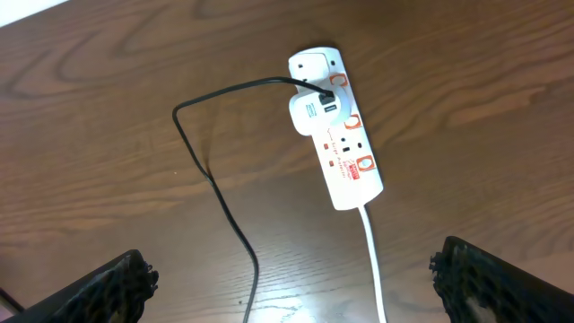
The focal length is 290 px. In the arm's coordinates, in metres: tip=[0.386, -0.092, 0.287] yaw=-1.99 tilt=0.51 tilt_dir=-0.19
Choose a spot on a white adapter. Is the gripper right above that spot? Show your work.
White adapter: pixel (327, 120)
Where the gripper would land: (314, 201)
Error right in the image ≈ 0.018 m
Error up in the image ≈ 0.097 m
Image right, in the arm's axes = (cos(yaw), sin(yaw)) = (cos(-1.99), sin(-1.99)) = (-0.407, -0.913)
Image up, in the arm's axes = (-sin(yaw), cos(yaw)) = (0.913, -0.407)
Move = error right · image right + error up · image up = 0.018 · (-0.407, -0.913) + 0.097 · (0.913, -0.407) = (0.081, -0.056) m
Goal = tip + move = (0.386, -0.092) + (0.081, -0.056) = (0.467, -0.148) m
Distance to move = √(0.081² + (-0.056)²) = 0.098 m
Lined up (within 0.02 m)? 0.098 ≥ 0.02, so no
